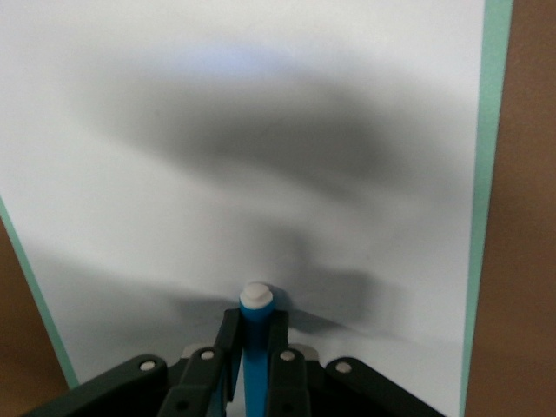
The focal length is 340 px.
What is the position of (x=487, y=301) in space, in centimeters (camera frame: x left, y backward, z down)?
(-9.6, -15.5, 4.3)

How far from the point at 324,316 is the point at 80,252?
12.4cm

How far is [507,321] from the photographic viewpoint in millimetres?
158

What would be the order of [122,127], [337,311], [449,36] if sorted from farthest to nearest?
1. [337,311]
2. [122,127]
3. [449,36]

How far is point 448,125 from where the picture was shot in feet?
0.426

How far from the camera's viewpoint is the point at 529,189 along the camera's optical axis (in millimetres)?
136

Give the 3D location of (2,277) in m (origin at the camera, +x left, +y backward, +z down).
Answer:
(0.146, -0.175, 0.035)

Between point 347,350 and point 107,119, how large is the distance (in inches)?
6.13

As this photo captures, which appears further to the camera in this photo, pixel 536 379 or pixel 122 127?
pixel 536 379

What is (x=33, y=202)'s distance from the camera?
0.516 feet

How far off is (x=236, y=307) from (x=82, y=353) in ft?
0.319

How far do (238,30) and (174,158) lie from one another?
5.7 cm

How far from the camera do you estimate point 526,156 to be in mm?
132

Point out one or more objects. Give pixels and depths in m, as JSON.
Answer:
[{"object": "blue marker", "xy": [257, 348], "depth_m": 0.151}, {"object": "white board", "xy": [261, 130], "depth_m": 0.137}]

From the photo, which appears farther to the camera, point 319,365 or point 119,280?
point 119,280

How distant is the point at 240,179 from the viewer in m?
0.144

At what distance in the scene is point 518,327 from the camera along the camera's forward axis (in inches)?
6.24

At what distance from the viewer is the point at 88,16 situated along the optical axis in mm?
128
